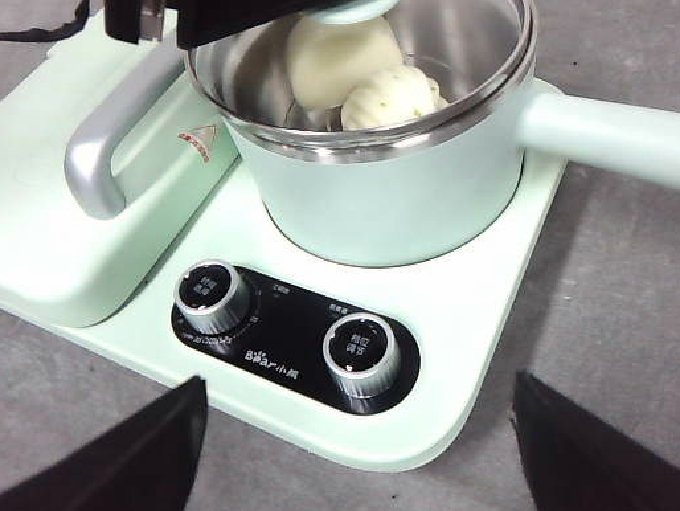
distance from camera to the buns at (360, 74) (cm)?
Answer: 31.5cm
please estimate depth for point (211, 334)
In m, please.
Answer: 0.303m
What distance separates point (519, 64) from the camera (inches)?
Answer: 9.9in
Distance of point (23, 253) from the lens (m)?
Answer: 0.316m
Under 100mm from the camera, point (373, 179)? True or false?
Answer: false
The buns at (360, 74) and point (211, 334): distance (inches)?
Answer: 6.1in
